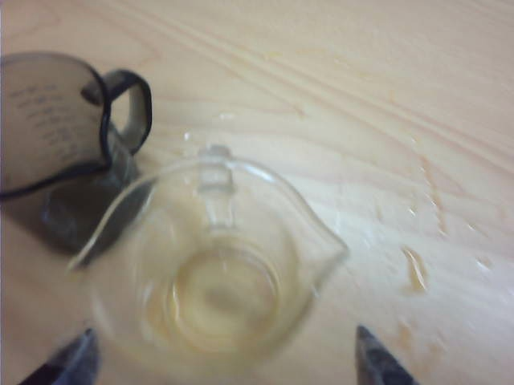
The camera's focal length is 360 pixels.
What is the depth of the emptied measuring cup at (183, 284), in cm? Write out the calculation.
Real size ≈ 9.6 cm
Edge pixels: (120, 348), (286, 183)
Apparent size = √((286 − 120)² + (348 − 183)²) = 234 px
Distance = focal length × real size / apparent size = 360 × 9.6 / 234 = 14.8 cm
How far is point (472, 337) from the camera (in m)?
0.141
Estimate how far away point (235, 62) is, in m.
0.207
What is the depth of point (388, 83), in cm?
20.1
